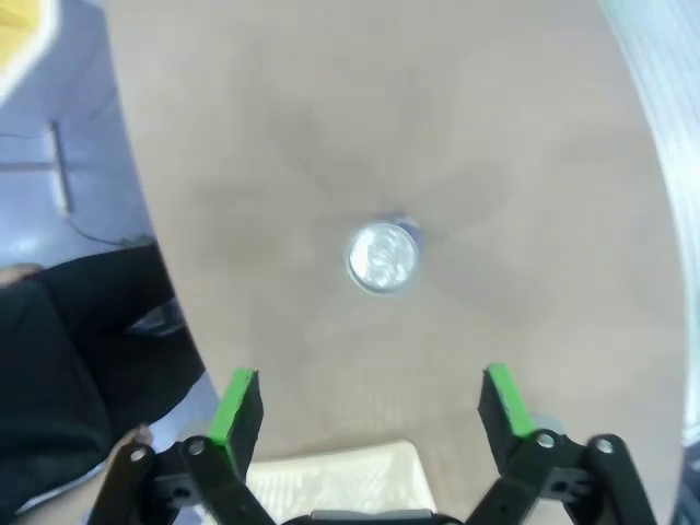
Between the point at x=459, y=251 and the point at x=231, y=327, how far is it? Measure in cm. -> 27.8 cm
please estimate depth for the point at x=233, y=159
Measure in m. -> 0.422 m
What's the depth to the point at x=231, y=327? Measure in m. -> 0.461 m
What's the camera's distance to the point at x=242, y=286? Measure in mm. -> 447 mm
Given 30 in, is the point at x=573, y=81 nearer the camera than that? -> yep
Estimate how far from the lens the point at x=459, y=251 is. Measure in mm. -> 391 mm
